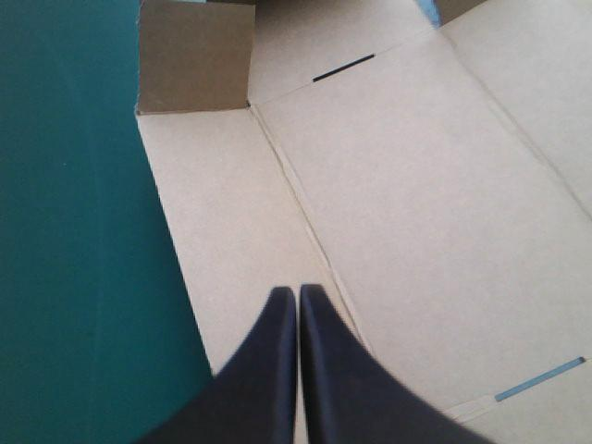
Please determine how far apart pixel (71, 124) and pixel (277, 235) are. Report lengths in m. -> 0.230 meters.
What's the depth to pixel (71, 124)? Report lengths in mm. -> 414 millimeters.
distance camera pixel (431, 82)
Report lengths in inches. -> 14.7 inches.
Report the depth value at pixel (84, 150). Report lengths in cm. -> 39.9 centimeters.
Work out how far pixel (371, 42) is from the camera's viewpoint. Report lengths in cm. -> 40.2 centimeters.
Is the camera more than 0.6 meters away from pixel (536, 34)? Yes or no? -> No.
